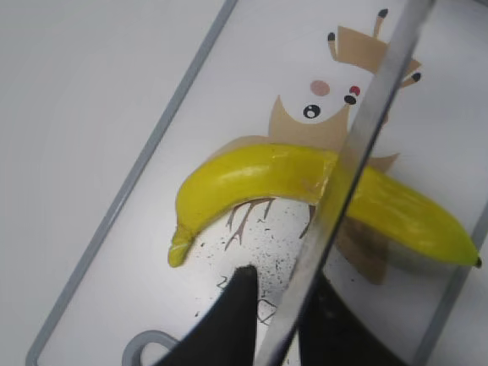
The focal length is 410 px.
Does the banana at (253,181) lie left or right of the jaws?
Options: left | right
left
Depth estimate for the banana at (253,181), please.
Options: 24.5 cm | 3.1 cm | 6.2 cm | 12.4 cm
24.5 cm
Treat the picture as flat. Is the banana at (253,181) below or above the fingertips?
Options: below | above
above
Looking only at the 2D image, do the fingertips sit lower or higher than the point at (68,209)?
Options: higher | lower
lower
